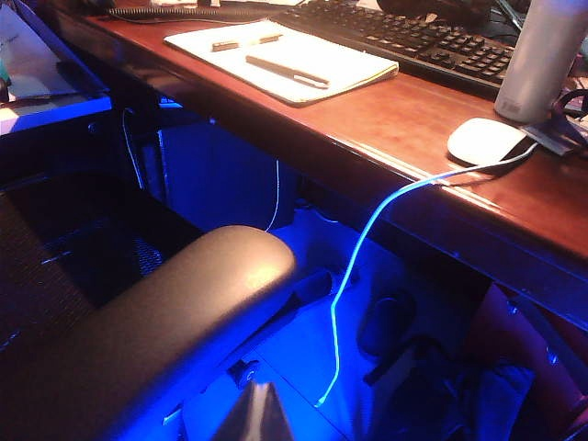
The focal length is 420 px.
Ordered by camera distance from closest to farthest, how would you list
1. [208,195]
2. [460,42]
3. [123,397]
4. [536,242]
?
[123,397] < [536,242] < [460,42] < [208,195]

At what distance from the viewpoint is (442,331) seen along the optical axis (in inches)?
48.36

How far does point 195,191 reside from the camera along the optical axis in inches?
49.29

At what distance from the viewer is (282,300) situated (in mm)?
354

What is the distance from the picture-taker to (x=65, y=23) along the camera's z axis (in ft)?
2.582

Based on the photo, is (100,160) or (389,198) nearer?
(389,198)

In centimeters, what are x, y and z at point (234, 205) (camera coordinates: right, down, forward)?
(-22.3, -5.4, 138.1)

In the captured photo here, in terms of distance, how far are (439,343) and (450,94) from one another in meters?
0.797

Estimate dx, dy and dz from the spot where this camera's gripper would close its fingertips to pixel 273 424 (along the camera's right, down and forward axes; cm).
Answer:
(0.4, 0.1, -1.4)

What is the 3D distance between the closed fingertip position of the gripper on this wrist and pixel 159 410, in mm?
214

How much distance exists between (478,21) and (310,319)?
0.865m

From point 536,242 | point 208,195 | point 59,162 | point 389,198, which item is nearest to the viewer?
point 536,242

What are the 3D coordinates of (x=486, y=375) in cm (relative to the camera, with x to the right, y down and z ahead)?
(32.9, 27.4, 74.7)

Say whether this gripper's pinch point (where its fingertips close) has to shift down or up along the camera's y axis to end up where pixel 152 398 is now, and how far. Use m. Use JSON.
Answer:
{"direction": "down", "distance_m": 0.073}

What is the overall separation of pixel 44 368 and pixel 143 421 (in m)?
0.069

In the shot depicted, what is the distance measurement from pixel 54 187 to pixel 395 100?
0.641m

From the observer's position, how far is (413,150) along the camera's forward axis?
1.426 feet

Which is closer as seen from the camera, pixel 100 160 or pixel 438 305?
pixel 100 160

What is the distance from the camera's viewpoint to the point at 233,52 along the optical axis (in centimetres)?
61.8

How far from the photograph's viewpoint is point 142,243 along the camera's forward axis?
2.312 ft

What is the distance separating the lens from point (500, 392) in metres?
0.723

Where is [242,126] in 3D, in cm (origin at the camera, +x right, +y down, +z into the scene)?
(-7.7, -12.3, 53.9)

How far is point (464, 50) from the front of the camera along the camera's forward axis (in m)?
0.645

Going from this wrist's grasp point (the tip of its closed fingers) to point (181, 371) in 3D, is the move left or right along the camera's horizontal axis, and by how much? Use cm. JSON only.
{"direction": "left", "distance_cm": 7.1}

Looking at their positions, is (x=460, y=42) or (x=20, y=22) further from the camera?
(x=20, y=22)

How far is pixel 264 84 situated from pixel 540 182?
0.334 metres

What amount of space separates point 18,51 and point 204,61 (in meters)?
0.551
